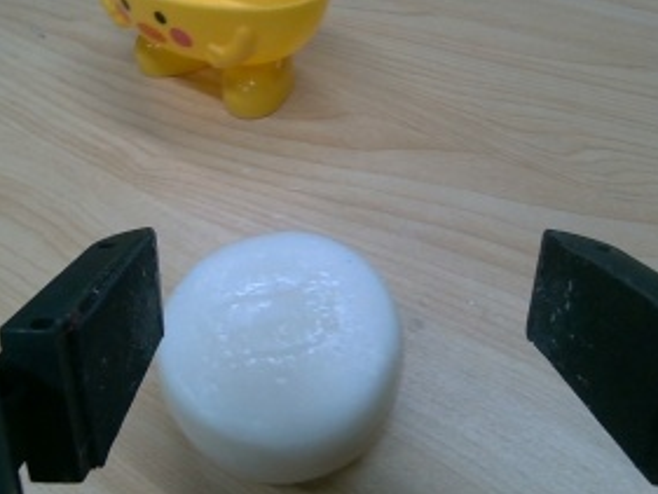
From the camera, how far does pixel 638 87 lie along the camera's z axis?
24.2cm

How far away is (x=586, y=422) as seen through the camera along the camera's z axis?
0.495 ft

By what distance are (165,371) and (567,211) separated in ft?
0.512

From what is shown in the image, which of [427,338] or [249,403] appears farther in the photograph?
[427,338]

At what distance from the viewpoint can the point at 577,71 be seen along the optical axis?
0.820 ft

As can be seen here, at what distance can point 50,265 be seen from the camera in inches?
7.28

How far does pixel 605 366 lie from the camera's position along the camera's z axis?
0.081 m

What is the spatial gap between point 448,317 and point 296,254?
0.061 m

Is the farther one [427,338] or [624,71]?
[624,71]

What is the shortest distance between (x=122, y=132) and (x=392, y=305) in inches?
6.29

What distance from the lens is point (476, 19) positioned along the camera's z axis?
0.919ft

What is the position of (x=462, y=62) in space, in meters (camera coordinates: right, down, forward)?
(0.066, -0.093, 0.256)

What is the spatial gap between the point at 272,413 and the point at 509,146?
0.517 feet

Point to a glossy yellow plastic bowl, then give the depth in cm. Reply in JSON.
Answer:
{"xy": [211, 5], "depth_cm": 18.7}

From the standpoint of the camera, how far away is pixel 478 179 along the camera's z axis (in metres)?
0.208

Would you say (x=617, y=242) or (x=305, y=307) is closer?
(x=305, y=307)

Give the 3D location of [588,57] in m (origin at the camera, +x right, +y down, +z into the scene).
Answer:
(0.129, -0.094, 0.257)

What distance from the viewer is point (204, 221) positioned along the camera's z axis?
0.645 ft
